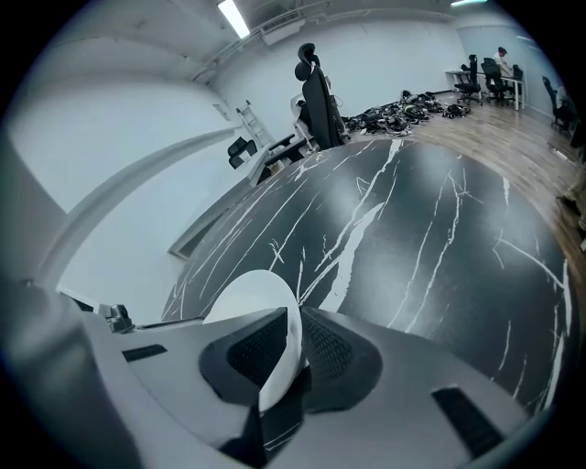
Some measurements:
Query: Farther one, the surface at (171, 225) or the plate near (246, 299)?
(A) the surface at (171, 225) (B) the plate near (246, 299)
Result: A
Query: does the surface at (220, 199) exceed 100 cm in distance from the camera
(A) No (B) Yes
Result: A
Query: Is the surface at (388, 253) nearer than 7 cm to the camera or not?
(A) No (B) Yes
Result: A
